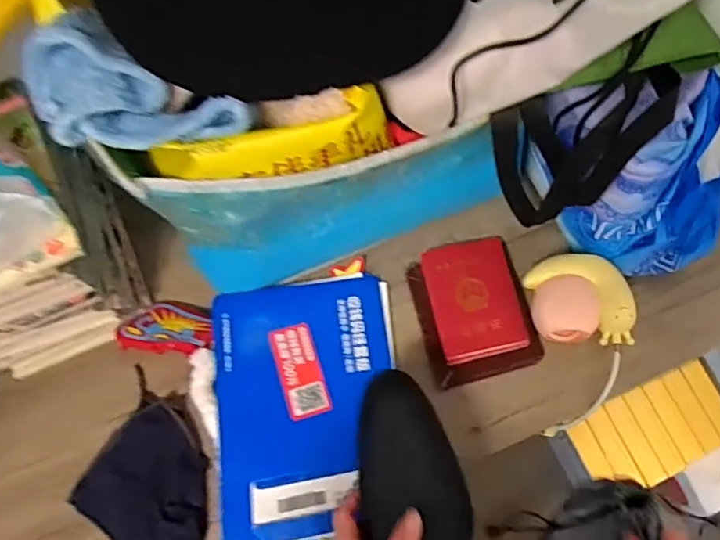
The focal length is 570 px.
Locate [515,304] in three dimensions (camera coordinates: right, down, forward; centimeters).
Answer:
(17.3, 3.8, 60.0)

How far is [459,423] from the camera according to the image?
0.568 metres

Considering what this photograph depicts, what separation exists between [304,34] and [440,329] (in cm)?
31.1

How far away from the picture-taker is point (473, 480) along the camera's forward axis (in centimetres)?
77.9

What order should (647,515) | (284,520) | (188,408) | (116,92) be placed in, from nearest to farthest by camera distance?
(647,515) → (116,92) → (284,520) → (188,408)

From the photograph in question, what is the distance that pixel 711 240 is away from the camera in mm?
541

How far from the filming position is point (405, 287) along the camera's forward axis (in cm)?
64.1

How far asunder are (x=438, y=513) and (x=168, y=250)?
42.1 centimetres

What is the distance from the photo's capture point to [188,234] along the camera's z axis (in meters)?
0.536

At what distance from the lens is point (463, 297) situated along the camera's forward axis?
0.597 meters

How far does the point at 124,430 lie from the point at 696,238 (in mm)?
623

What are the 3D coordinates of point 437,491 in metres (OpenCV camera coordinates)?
(0.067, 0.188, 0.462)

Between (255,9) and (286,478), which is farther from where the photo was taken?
(286,478)

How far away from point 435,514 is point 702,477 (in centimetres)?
35.5

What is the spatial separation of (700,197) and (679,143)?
103mm

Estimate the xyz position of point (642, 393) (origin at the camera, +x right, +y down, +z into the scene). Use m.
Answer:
(0.324, 0.141, 0.589)

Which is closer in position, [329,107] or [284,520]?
[329,107]

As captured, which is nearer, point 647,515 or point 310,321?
point 647,515

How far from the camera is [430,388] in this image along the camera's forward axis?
58.9 centimetres

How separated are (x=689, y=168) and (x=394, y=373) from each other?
1.136 ft

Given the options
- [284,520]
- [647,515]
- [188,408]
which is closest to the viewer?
[647,515]

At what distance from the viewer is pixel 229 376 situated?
60.6cm

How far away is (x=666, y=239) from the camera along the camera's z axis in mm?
552
